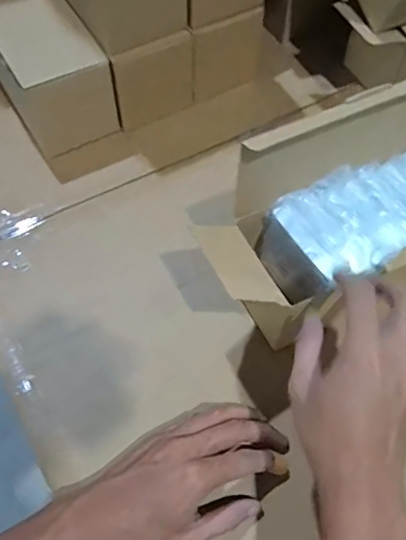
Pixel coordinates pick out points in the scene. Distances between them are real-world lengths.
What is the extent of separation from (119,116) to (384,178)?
1.008ft

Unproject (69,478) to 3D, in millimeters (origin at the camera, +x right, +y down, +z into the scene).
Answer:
(-109, 173, 417)

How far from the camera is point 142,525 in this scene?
0.353 m

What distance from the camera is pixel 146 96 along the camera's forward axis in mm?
596

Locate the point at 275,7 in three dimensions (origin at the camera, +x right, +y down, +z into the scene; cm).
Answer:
(9.3, -33.0, 66.3)

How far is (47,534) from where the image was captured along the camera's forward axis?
357 millimetres

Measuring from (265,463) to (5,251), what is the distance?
1.082 ft

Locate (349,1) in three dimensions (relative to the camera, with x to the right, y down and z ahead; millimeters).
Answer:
(159, -288, 561)

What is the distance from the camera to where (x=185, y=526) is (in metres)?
0.363

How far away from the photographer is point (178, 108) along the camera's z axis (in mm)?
631

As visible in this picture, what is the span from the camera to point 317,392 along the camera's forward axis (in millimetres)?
312

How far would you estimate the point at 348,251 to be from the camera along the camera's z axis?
1.354 feet

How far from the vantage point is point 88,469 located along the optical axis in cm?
42.1

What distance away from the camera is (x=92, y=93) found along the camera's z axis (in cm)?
55.4
